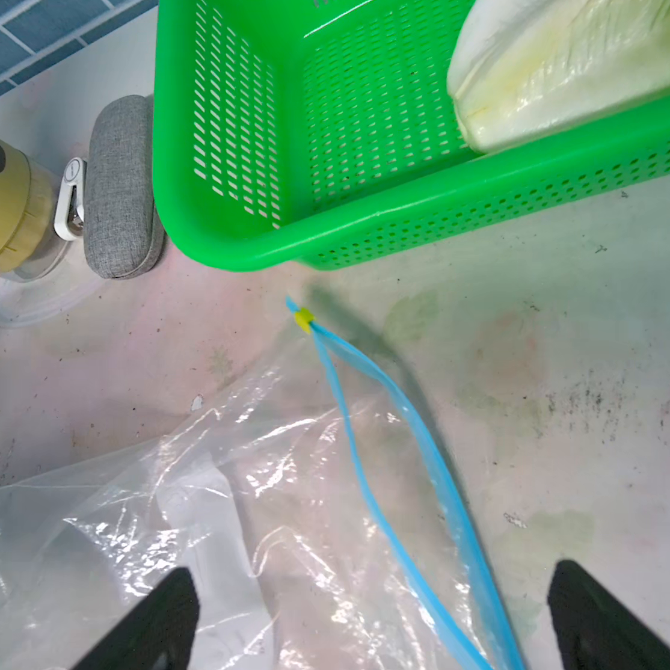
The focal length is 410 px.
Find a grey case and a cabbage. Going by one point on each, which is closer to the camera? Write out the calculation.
Grey case: pixel (124, 234), depth ≈ 32.8 cm
Cabbage: pixel (620, 38), depth ≈ 15.7 cm
Depths: 15.7 < 32.8
Closer to the camera: cabbage
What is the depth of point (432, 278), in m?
0.257
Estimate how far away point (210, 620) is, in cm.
26.4
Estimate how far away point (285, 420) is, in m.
0.275
